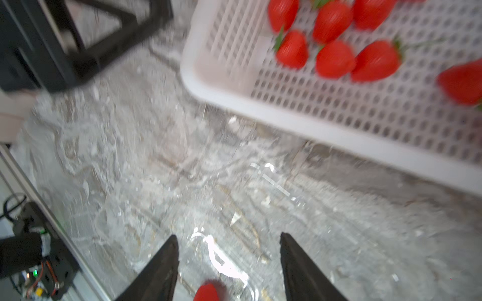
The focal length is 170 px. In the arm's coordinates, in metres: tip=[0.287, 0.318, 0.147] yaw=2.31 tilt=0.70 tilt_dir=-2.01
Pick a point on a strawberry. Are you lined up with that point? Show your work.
Strawberry: at (335, 58)
Going straight down, the gripper lands at: (263, 207)
Offset right in the picture: about 0.088 m
Offset up in the picture: about 0.157 m
Picture right, in the arm's axes = (cos(yaw), sin(yaw)) = (cos(2.31), sin(2.31)) = (-0.674, 0.739)
Picture up, in the arm's axes = (-sin(yaw), cos(yaw)) = (-0.739, -0.674)
Move = offset right * picture right + offset up * picture up = 0.088 * (-0.674, 0.739) + 0.157 * (-0.739, -0.674) = (-0.175, -0.041) m
Goal = tip + move = (0.287, 0.318) + (-0.175, -0.041) = (0.112, 0.277) m
Length of the move = sqrt((-0.175)^2 + (-0.041)^2) = 0.180 m
Lined up (within 0.02 m)? 0.180 >= 0.02, so no
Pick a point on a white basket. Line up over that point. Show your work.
White basket: at (392, 120)
Going straight down, the gripper lands at: (263, 207)
Offset right in the picture: about 0.153 m
Offset up in the picture: about 0.100 m
Picture right, in the arm's axes = (cos(yaw), sin(yaw)) = (cos(2.31), sin(2.31)) = (-0.674, 0.739)
Picture up, in the arm's axes = (-sin(yaw), cos(yaw)) = (-0.739, -0.674)
Move = offset right * picture right + offset up * picture up = 0.153 * (-0.674, 0.739) + 0.100 * (-0.739, -0.674) = (-0.177, 0.046) m
Goal = tip + move = (0.287, 0.318) + (-0.177, 0.046) = (0.110, 0.364) m
Length of the move = sqrt((-0.177)^2 + 0.046^2) = 0.183 m
Lined up already (within 0.02 m)? 0.183 >= 0.02, so no
